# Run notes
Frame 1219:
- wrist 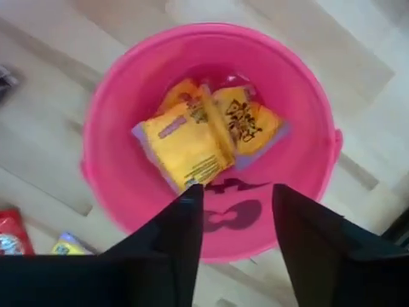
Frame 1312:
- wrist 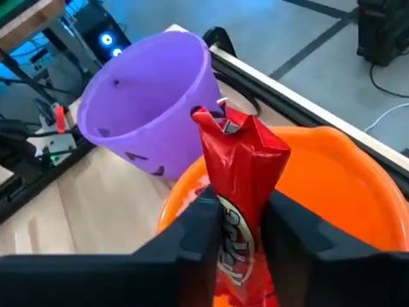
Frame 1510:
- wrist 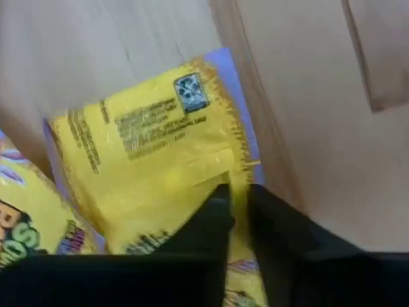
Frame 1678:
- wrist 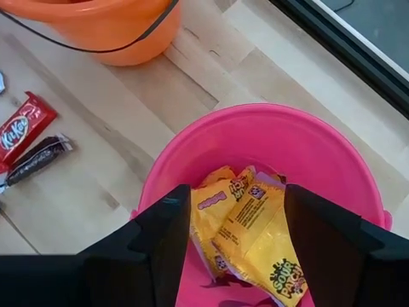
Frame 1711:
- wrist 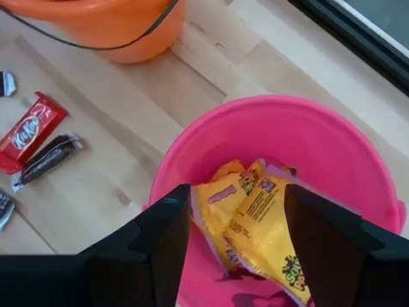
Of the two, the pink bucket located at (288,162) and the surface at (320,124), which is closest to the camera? Pretty sure it's the surface at (320,124).
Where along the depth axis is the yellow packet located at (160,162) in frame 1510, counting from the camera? 94mm.
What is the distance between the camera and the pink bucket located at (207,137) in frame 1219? Maybe 216mm.
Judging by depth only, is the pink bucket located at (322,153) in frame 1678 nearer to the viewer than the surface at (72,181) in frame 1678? yes
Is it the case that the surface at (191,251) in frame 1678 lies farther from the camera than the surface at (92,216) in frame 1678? no
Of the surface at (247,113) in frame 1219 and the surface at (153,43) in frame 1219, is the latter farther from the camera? no
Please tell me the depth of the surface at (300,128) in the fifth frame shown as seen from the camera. The depth is 188mm.
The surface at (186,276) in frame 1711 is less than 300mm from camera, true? yes
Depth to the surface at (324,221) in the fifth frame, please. That's 75mm.
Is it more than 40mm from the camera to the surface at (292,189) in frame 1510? yes
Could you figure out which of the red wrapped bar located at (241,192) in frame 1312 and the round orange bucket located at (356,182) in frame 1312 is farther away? That's the round orange bucket.
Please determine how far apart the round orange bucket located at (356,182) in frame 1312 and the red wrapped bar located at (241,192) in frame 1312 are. Estimated: 138mm.
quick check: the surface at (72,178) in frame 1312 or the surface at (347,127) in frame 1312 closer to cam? The surface at (347,127) in frame 1312 is nearer.
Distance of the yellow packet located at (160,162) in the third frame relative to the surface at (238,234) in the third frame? 36mm
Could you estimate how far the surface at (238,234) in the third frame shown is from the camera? Depth: 96mm.
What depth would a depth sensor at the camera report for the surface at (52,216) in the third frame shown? It's 100mm away.
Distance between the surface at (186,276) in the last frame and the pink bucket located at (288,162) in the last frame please Estimated: 129mm.
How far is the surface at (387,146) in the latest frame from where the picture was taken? 273mm, roughly.
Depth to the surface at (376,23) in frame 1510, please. Its depth is about 70mm.
